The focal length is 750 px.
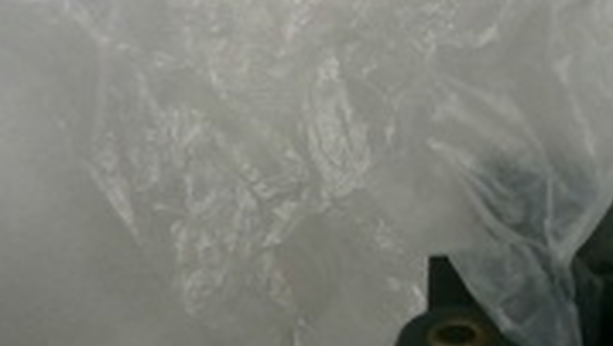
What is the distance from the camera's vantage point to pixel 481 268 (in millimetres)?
88

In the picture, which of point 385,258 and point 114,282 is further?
point 114,282

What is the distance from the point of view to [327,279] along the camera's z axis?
121mm

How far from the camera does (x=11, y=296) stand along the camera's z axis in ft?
0.500

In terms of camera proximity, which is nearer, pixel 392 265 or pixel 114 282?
pixel 392 265

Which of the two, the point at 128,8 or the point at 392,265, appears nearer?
the point at 392,265

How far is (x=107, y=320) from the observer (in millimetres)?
146

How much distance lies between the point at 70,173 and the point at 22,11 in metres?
0.040

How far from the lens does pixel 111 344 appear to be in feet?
0.474

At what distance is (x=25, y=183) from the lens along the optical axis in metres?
0.160

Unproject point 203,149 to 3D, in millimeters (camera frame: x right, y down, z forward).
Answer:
(-17, -4, 140)

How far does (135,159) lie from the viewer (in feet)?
0.469

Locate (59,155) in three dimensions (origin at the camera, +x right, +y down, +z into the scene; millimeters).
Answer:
(-46, -3, 156)

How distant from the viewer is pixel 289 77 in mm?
144

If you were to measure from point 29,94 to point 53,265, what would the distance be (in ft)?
0.116

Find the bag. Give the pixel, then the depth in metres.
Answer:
[313, 46], 0.147 metres

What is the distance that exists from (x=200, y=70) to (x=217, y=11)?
1.5cm
